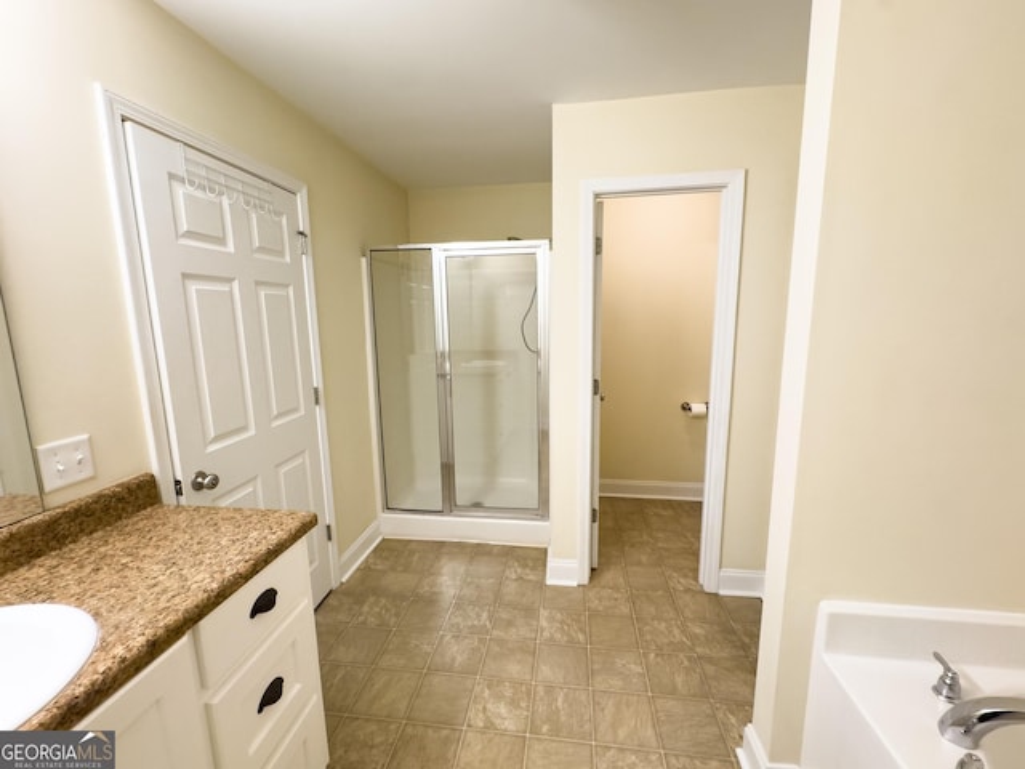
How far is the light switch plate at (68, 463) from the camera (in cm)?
103.1
